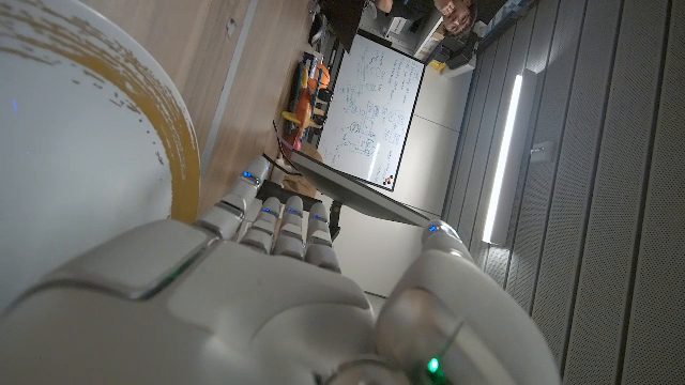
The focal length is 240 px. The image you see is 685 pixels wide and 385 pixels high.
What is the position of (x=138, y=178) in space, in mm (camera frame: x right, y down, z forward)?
(-108, -10, 129)

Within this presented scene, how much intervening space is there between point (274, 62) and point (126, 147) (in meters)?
0.20

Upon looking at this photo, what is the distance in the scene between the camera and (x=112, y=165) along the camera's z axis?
112mm

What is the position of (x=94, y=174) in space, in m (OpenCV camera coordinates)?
(-0.108, -0.010, 0.105)

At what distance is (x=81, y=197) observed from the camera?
103mm

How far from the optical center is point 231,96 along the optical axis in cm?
20.4

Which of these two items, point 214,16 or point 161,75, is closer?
point 161,75

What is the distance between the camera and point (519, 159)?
1601 mm

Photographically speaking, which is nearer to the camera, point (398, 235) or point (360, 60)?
point (360, 60)

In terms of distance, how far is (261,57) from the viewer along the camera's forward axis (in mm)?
235

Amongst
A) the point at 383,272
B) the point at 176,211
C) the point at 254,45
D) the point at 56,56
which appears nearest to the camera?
the point at 56,56

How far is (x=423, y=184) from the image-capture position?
6.942 feet

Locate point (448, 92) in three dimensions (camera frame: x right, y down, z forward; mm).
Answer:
(979, -861, 2090)

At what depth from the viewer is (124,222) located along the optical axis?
0.432 feet

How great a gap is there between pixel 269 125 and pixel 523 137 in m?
1.86

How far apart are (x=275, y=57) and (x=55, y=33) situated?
22.5 centimetres

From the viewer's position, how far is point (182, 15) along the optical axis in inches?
4.86

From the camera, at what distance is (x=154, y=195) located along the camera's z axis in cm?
14.7

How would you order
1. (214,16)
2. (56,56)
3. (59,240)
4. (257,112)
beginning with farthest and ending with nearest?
(257,112), (214,16), (59,240), (56,56)

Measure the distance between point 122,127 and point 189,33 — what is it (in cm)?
6.3

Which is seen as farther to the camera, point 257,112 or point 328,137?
point 328,137

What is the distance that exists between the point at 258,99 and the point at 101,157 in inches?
7.31

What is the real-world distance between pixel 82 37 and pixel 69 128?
0.103 feet
